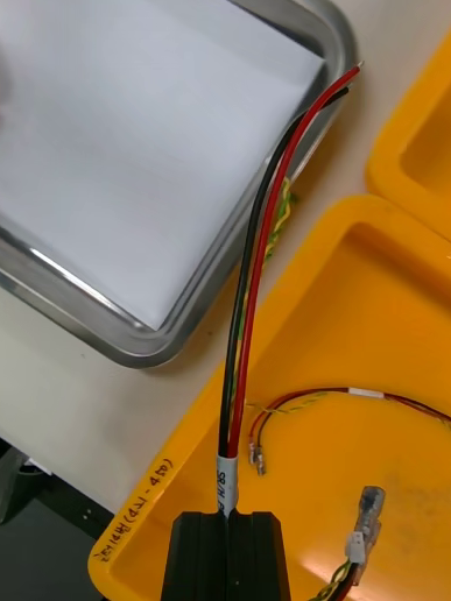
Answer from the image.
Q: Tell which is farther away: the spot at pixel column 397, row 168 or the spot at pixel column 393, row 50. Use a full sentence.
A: In this photo, of the spot at pixel column 397, row 168 and the spot at pixel column 393, row 50, the more distant one is the spot at pixel column 393, row 50.
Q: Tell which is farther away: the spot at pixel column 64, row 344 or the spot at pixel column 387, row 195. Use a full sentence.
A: In this photo, of the spot at pixel column 64, row 344 and the spot at pixel column 387, row 195, the more distant one is the spot at pixel column 64, row 344.
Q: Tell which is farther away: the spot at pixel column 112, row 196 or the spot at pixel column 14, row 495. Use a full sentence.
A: In this photo, of the spot at pixel column 112, row 196 and the spot at pixel column 14, row 495, the more distant one is the spot at pixel column 14, row 495.
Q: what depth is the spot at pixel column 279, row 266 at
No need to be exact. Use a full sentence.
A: The depth at the spot at pixel column 279, row 266 is 316 millimeters.
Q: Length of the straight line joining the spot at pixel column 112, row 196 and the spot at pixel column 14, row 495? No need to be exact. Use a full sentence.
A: Measured point to point, the spot at pixel column 112, row 196 and the spot at pixel column 14, row 495 are 710 millimeters apart.
